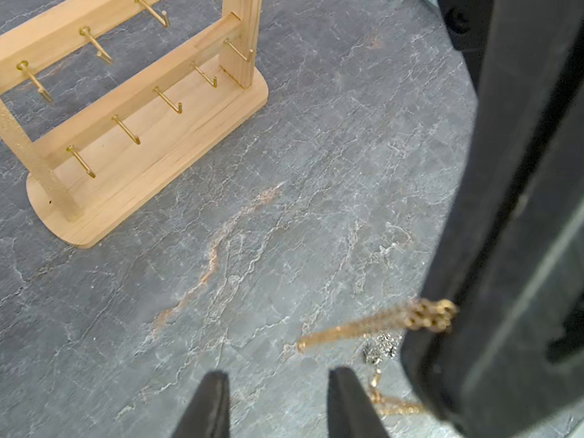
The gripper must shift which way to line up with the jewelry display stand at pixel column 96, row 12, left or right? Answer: left
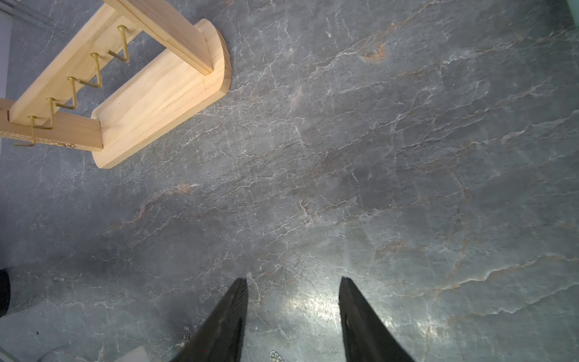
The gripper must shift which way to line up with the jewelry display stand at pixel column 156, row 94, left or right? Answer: left
